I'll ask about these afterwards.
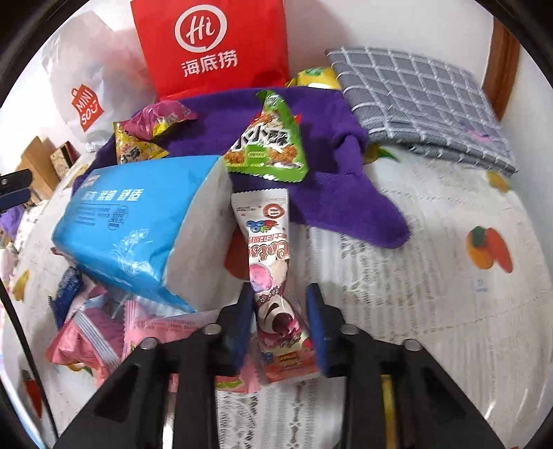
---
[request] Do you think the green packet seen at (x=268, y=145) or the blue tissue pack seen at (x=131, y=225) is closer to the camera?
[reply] The blue tissue pack is nearer.
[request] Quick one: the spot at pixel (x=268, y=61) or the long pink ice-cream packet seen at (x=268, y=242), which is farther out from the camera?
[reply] The spot at pixel (x=268, y=61), it's more distant.
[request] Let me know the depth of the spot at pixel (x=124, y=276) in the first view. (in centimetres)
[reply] That's 9.1 cm.
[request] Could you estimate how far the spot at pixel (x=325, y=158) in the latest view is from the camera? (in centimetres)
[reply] About 19.0 cm from the camera.
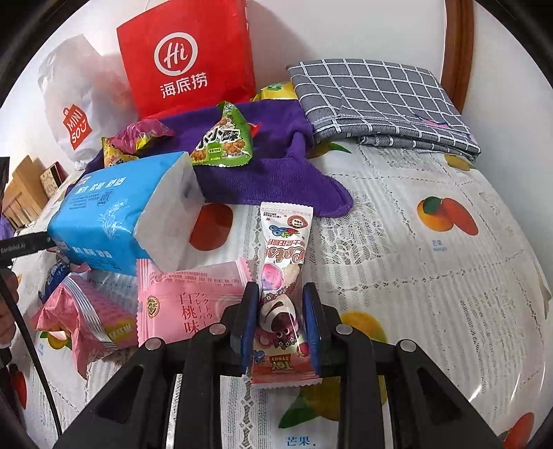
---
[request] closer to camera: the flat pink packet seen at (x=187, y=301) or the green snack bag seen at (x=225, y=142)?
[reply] Should be the flat pink packet.
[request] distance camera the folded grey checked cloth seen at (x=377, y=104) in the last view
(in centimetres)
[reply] Estimated at 26.8 cm.
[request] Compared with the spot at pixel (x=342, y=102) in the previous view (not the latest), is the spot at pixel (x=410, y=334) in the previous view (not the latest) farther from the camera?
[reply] No
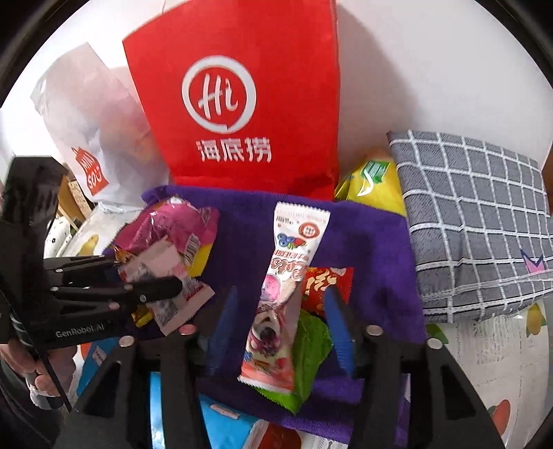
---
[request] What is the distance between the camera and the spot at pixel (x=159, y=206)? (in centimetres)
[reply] I'd estimate 21.4 cm.
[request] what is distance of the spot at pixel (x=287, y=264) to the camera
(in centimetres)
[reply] The depth is 13.8 cm.
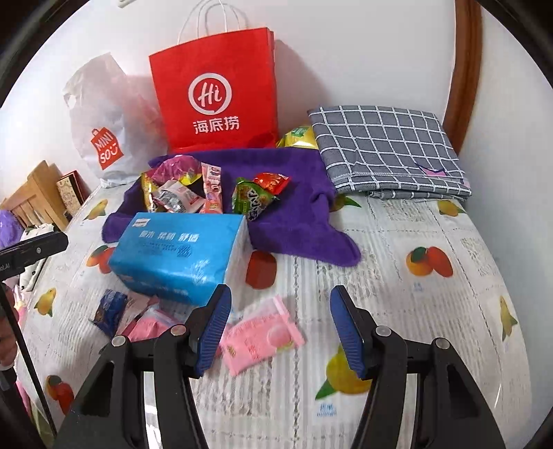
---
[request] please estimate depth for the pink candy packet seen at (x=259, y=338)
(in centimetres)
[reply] About 18.0 cm.
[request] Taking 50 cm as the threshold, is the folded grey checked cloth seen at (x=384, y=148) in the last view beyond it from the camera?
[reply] No
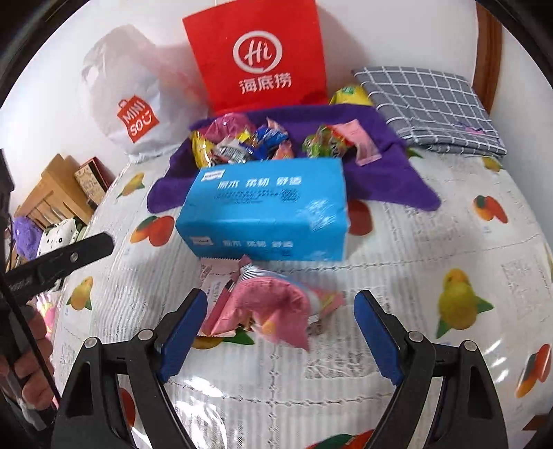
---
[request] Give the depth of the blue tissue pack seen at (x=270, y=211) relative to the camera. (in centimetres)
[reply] Its depth is about 16.6 cm.
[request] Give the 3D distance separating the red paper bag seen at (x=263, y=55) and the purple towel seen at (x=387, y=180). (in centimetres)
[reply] Approximately 28.9 cm.
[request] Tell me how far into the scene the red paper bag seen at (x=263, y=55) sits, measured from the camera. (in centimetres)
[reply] Roughly 26.2 cm.
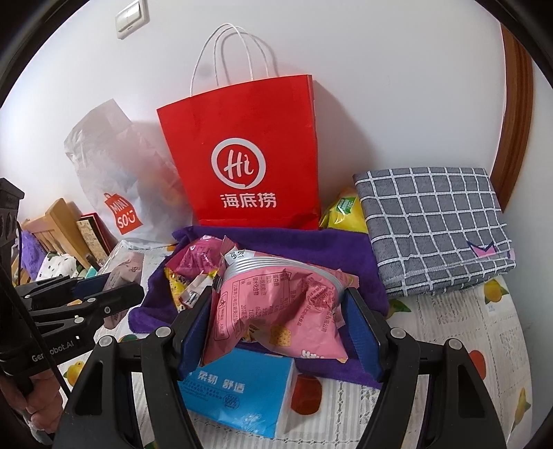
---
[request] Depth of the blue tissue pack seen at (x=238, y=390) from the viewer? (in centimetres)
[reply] Close to 15.4 cm.
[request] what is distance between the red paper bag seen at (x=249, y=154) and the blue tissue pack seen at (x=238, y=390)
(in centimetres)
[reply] I get 28.2 cm.
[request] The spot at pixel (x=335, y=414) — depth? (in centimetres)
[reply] Depth: 16.6 cm.
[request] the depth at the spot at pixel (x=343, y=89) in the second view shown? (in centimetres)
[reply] I'd estimate 27.9 cm.
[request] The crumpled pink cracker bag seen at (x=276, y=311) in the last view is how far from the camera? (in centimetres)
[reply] It's roughly 9.0 cm from the lens.
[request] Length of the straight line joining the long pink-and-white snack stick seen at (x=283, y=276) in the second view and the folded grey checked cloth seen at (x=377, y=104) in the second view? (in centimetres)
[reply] About 31.6 cm.
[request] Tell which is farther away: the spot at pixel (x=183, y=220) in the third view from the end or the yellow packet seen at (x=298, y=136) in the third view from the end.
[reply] The yellow packet seen at (x=298, y=136) in the third view from the end is further.
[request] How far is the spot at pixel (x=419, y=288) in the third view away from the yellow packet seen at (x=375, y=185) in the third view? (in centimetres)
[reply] 12.3 cm
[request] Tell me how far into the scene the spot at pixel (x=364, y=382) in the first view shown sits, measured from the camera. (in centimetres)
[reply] About 4.8 cm.
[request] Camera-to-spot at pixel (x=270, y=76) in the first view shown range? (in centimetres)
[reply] 24.8 cm or so.
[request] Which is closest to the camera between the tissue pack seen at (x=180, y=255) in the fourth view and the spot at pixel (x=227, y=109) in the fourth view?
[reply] The tissue pack seen at (x=180, y=255) in the fourth view is closer to the camera.
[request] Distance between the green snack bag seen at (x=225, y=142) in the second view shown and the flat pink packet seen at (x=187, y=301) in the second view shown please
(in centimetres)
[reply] Somewhere around 12.3 cm.
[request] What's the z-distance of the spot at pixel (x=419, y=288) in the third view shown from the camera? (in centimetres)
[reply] That's 15.3 cm.
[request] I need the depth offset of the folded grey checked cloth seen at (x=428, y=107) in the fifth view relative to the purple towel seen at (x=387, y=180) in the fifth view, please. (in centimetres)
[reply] Around 7.9 cm deeper.
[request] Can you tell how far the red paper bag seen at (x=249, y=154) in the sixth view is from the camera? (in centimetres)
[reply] Maybe 27.7 cm.
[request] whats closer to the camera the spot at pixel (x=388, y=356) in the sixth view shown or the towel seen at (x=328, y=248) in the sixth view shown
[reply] Pretty sure it's the spot at pixel (x=388, y=356) in the sixth view shown.
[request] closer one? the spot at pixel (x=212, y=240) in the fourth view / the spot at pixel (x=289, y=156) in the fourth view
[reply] The spot at pixel (x=212, y=240) in the fourth view, by the look of it.
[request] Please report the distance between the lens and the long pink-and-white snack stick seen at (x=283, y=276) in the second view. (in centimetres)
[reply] Depth: 11.8 cm.
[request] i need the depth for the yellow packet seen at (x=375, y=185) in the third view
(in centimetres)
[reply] I'd estimate 21.8 cm.
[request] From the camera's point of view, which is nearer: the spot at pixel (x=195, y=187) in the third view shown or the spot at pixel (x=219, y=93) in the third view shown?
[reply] The spot at pixel (x=219, y=93) in the third view shown is closest.
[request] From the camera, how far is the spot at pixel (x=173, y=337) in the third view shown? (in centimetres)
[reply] Depth: 6.8 cm.
